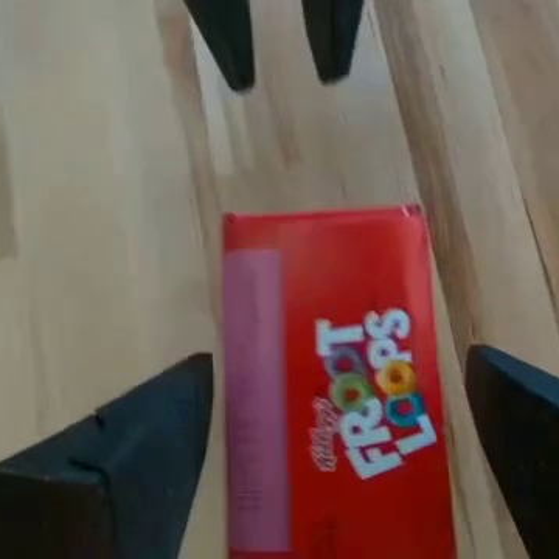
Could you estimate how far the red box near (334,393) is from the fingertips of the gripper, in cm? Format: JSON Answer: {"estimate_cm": 1.1}
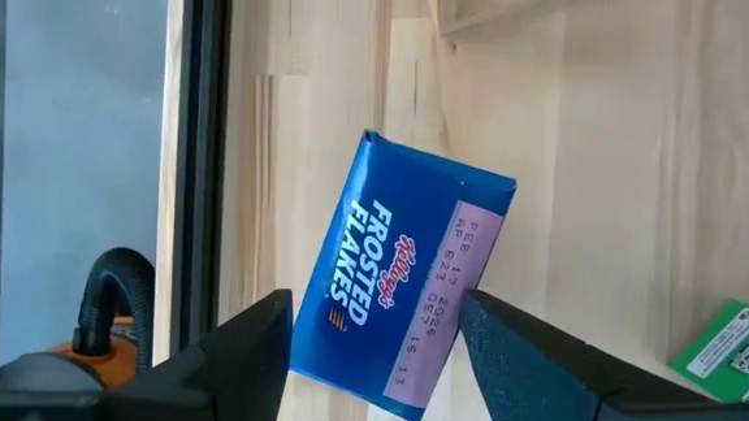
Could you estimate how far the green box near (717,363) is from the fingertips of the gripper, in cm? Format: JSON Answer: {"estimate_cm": 16.2}
